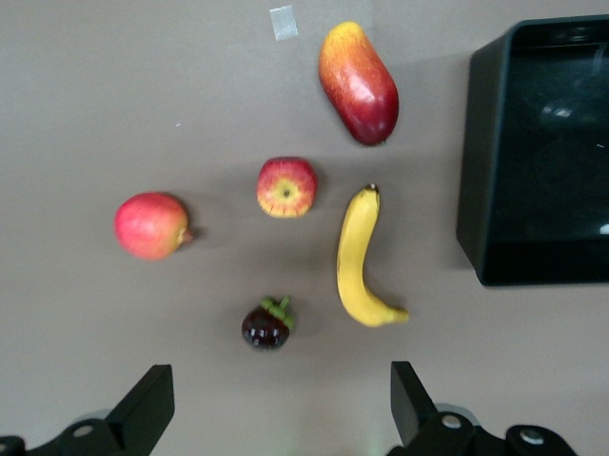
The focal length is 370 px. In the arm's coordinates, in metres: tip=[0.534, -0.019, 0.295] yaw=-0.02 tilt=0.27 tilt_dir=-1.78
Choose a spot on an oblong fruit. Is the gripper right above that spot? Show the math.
Oblong fruit: at (358, 85)
Where the gripper would land: (309, 208)
Gap right in the picture ≈ 0.049 m
Gap up in the picture ≈ 0.124 m
Picture right, in the arm's axes = (cos(yaw), sin(yaw)) = (cos(-0.02), sin(-0.02)) = (1.000, -0.020)
Picture up, in the arm's axes = (-sin(yaw), cos(yaw)) = (0.020, 1.000)
Move = gap right × picture right + gap up × picture up = 0.049 × (1.000, -0.020) + 0.124 × (0.020, 1.000) = (0.051, 0.123) m
New position = tip + move = (0.534, -0.019) + (0.051, 0.123) = (0.585, 0.104) m
Distance to move = √(0.051² + 0.123²) = 0.133 m
Lined up (within 0.02 m)? 0.133 ≥ 0.02, so no
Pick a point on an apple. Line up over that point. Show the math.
Apple: at (286, 189)
Where the gripper would land: (309, 208)
Gap right in the picture ≈ -0.022 m
Gap up in the picture ≈ 0.023 m
Picture right, in the arm's axes = (cos(yaw), sin(yaw)) = (cos(-0.02), sin(-0.02)) = (1.000, -0.020)
Picture up, in the arm's axes = (-sin(yaw), cos(yaw)) = (0.020, 1.000)
Move = gap right × picture right + gap up × picture up = -0.022 × (1.000, -0.020) + 0.023 × (0.020, 1.000) = (-0.022, 0.023) m
New position = tip + move = (0.534, -0.019) + (-0.022, 0.023) = (0.512, 0.004) m
Distance to move = √((-0.022)² + 0.023²) = 0.032 m
Lined up before the move (within 0.02 m)? 0.032 ≥ 0.02, so no
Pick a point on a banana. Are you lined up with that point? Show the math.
Banana: at (360, 303)
Where the gripper would land: (309, 208)
Gap right in the picture ≈ 0.061 m
Gap up in the picture ≈ -0.129 m
Picture right, in the arm's axes = (cos(yaw), sin(yaw)) = (cos(-0.02), sin(-0.02)) = (1.000, -0.020)
Picture up, in the arm's axes = (-sin(yaw), cos(yaw)) = (0.020, 1.000)
Move = gap right × picture right + gap up × picture up = 0.061 × (1.000, -0.020) + (-0.129) × (0.020, 1.000) = (0.058, -0.130) m
New position = tip + move = (0.534, -0.019) + (0.058, -0.130) = (0.592, -0.149) m
Distance to move = √(0.058² + (-0.130)²) = 0.142 m
Lined up (within 0.02 m)? 0.142 ≥ 0.02, so no
